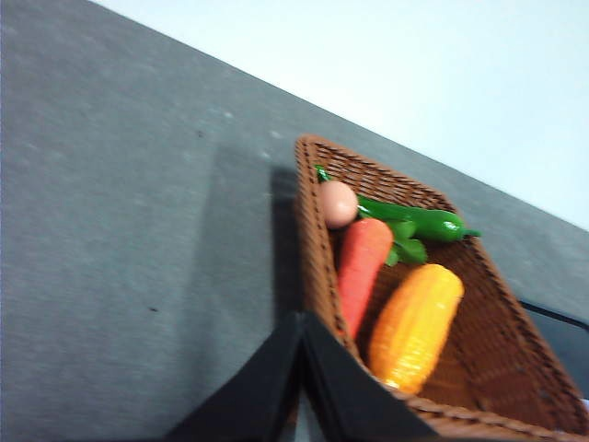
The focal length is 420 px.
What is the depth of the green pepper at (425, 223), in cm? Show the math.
True size ≈ 12.2 cm
Endpoints: (359, 211), (479, 233)
Size in pixels = √((479 − 359)² + (233 − 211)²) = 122 px
Distance from the camera = focal length × true size / size in pixels = 420 × 12.2 / 122 = 42.0 cm
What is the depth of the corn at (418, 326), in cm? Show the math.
True size ≈ 4.5 cm
Endpoints: (382, 311), (445, 338)
Size in pixels = √((445 − 382)² + (338 − 311)²) = 69 px
Distance from the camera = focal length × true size / size in pixels = 420 × 4.5 / 69 = 27.4 cm
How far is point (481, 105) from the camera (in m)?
0.773
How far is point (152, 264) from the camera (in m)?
0.281
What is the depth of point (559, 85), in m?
0.761
